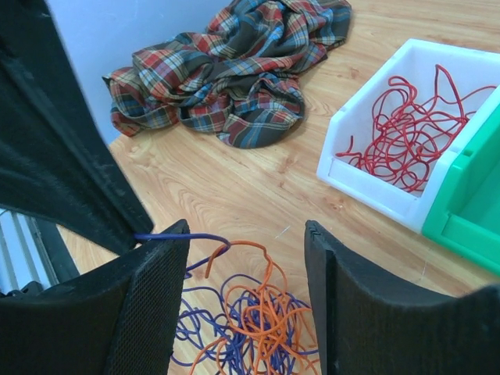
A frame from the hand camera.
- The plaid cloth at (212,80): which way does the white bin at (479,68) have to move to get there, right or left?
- Left.
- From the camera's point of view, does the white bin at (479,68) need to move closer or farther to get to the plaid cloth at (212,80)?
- Farther.
